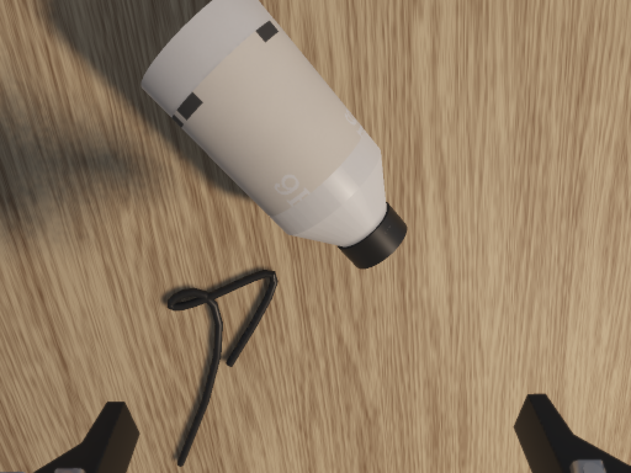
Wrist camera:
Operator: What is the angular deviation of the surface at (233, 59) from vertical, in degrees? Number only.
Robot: 79
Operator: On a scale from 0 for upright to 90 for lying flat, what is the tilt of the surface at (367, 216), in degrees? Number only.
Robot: 56
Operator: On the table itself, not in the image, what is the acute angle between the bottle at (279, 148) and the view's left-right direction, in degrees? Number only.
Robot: 48
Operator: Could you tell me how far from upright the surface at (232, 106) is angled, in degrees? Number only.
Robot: 77
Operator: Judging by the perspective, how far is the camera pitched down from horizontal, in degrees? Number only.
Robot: 71
